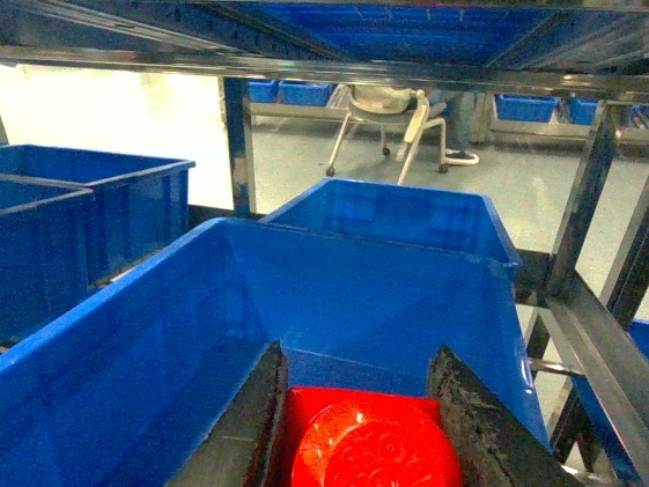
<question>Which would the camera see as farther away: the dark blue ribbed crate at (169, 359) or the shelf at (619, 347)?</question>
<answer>the shelf</answer>
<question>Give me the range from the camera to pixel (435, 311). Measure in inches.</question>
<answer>20 inches</answer>
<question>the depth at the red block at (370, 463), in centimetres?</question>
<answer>7 centimetres</answer>
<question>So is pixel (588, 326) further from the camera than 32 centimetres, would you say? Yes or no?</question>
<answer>yes</answer>
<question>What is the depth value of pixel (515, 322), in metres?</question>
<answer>0.40 metres</answer>
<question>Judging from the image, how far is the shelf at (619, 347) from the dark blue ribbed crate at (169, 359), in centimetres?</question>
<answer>59 centimetres</answer>
